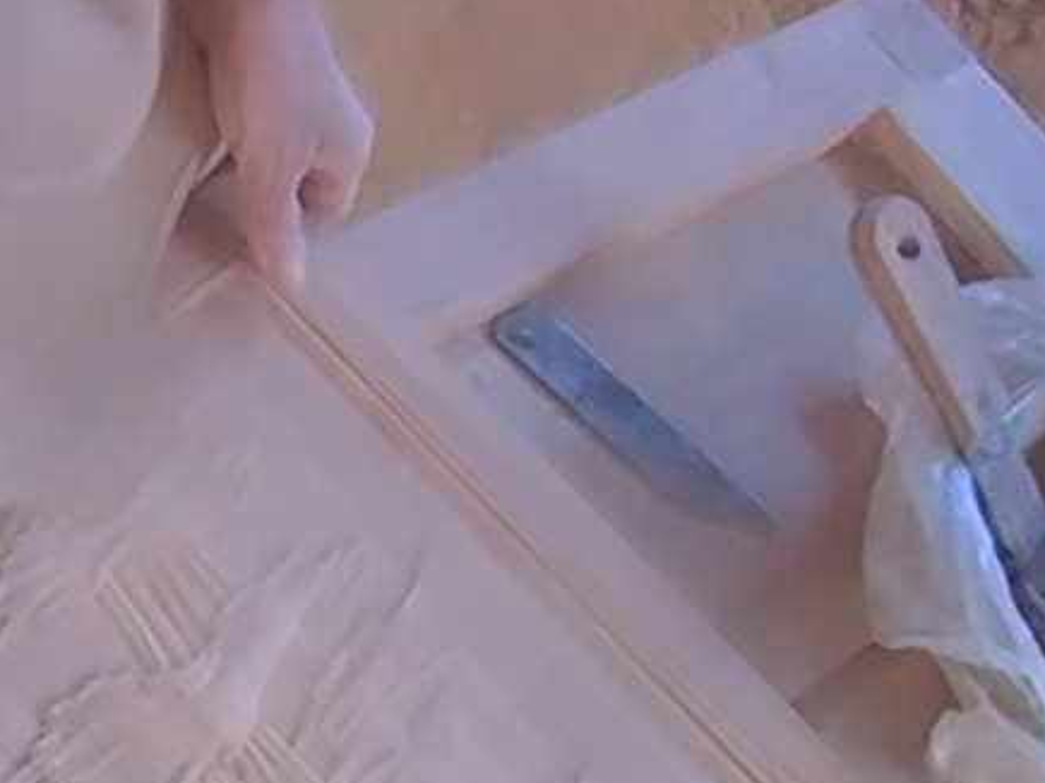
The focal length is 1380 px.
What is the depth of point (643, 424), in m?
0.565
